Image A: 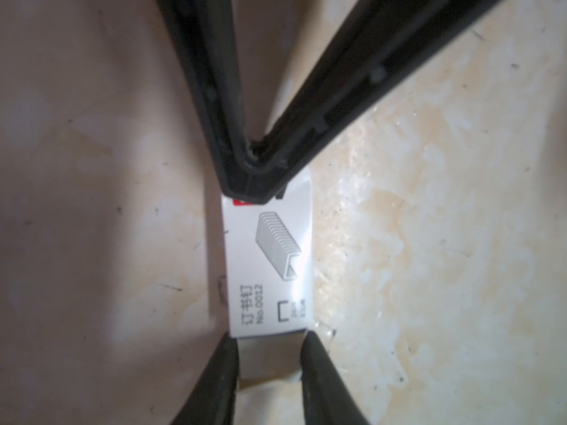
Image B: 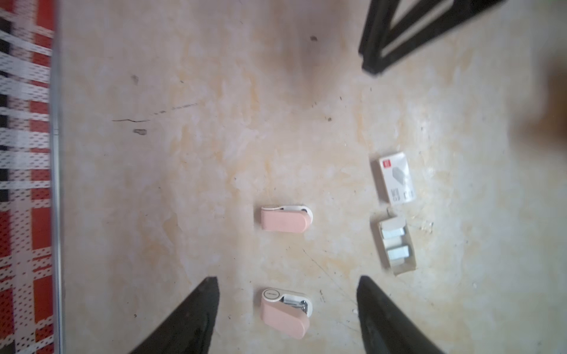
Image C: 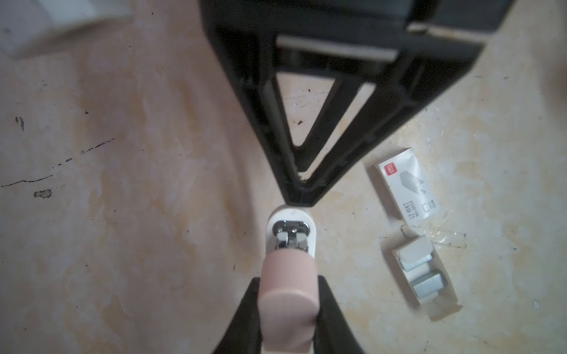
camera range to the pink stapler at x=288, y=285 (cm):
7
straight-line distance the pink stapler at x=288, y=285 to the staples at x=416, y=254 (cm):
15
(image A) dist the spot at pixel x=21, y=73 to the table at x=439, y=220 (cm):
16
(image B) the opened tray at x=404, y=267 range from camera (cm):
25
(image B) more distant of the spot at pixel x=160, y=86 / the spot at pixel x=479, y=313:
spot at pixel x=160, y=86
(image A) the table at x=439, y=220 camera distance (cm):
11
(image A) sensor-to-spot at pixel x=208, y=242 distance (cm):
9
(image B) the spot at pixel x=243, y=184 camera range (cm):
28
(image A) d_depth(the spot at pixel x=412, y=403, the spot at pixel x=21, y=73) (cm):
5
